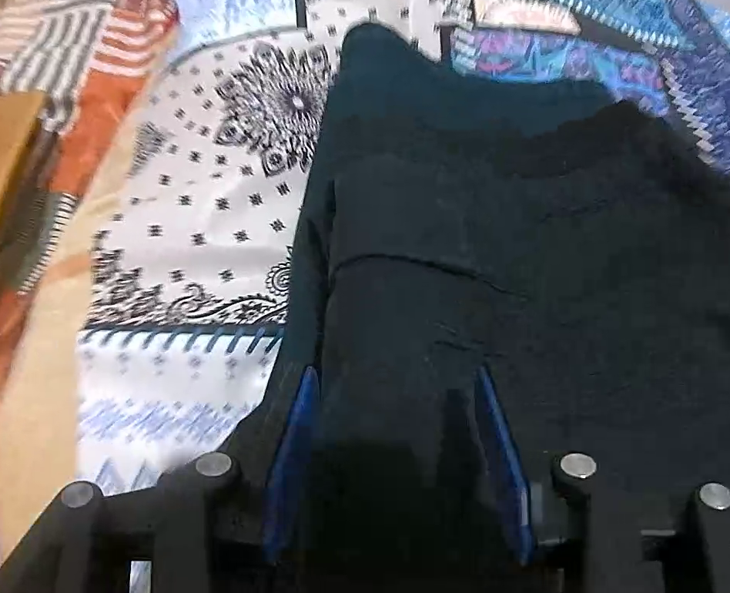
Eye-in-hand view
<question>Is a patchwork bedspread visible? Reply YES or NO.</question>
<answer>YES</answer>
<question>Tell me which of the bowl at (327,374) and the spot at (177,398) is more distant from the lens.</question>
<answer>Not found</answer>
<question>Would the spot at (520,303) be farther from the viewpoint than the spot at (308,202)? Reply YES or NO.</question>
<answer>NO</answer>
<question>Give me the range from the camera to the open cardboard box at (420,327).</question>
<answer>No open cardboard box in view</answer>
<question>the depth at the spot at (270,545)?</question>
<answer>Around 0.068 m</answer>
